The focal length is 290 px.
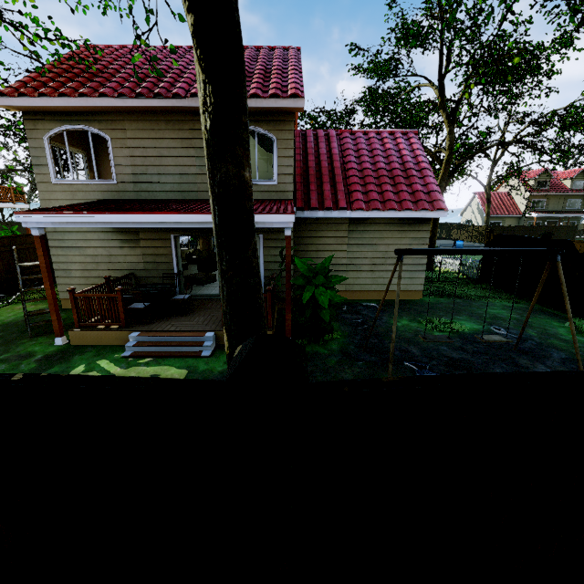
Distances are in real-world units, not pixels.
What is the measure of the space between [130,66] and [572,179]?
5367 centimetres

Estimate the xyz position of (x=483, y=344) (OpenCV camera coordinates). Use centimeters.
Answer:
(477, 131, 729)

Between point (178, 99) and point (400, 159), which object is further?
point (400, 159)

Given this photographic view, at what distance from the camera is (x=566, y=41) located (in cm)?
1031

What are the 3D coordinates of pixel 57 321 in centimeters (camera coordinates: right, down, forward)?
(-574, 73, 716)

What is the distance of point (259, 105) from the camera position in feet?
26.9

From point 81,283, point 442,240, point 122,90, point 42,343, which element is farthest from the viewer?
point 442,240

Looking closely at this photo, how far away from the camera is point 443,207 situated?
9.91 meters

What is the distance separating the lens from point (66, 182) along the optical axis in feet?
29.8

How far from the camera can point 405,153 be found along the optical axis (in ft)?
37.7

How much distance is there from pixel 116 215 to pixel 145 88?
4.55 metres

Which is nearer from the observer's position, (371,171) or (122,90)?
(122,90)

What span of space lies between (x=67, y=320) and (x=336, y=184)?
9.81 meters

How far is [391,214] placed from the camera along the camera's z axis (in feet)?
32.9

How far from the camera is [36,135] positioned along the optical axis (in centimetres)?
876

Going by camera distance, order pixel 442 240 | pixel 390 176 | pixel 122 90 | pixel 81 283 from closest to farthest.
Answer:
pixel 122 90 < pixel 81 283 < pixel 390 176 < pixel 442 240

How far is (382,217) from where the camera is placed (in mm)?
10523

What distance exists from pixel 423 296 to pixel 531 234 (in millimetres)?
36191

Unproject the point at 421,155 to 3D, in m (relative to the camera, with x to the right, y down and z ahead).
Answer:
(5.08, -5.37, 11.48)

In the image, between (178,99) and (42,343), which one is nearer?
(42,343)

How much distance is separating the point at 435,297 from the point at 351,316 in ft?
13.7

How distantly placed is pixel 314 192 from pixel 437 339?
6.59 meters

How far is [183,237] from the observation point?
109 feet
